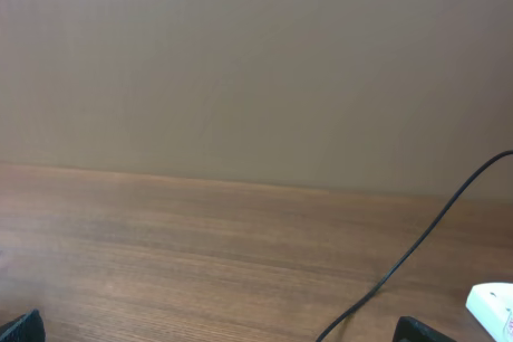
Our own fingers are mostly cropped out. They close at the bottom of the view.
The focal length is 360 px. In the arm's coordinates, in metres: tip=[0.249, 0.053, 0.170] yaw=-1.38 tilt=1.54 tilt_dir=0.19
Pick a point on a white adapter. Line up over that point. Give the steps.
White adapter: at (503, 303)
Where the gripper would land: below the picture
Error right in the picture ≈ 0.248 m
Error up in the picture ≈ 0.176 m
Picture right, in the arm's axes = (cos(yaw), sin(yaw)) = (cos(-1.38), sin(-1.38)) = (0.190, -0.982)
Picture up, in the arm's axes = (-sin(yaw), cos(yaw)) = (0.982, 0.190)
Move = error right * picture right + error up * picture up = 0.248 * (0.190, -0.982) + 0.176 * (0.982, 0.190) = (0.220, -0.210) m
New position = tip + move = (0.249, 0.053) + (0.220, -0.210) = (0.469, -0.157) m
Length of the move = sqrt(0.220^2 + (-0.210)^2) = 0.304 m
Lined up already (within 0.02 m)? 0.304 >= 0.02, so no
